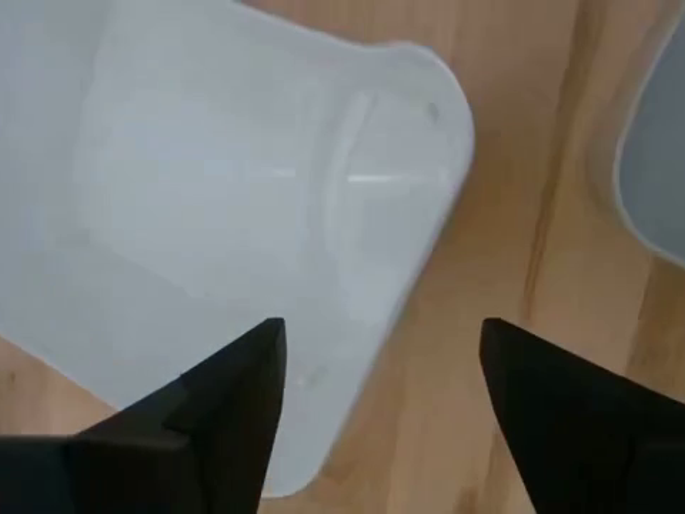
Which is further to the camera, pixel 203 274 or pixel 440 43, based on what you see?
pixel 203 274

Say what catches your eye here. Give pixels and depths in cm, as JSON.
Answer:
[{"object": "white basket", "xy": [227, 186], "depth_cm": 23.6}]

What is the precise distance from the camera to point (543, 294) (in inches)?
8.06

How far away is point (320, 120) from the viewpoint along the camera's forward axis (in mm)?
217

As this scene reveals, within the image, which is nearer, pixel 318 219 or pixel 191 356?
pixel 318 219

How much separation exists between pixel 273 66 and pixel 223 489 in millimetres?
199

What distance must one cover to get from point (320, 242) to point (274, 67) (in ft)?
0.280

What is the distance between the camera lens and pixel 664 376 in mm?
196

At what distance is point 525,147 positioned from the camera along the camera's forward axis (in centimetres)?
19.6

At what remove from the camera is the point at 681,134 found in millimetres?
178

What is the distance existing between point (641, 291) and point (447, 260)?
82 millimetres

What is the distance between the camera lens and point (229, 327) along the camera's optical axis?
0.252 metres

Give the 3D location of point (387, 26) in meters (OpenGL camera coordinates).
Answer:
(0.020, 0.102, -0.204)

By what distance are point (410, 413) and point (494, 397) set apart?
0.144 meters

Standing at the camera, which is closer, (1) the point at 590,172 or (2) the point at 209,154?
(1) the point at 590,172

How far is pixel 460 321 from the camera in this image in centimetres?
21.8

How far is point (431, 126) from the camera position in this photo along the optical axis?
0.202m

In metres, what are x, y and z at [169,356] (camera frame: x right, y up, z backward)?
(-0.096, -0.055, -0.254)
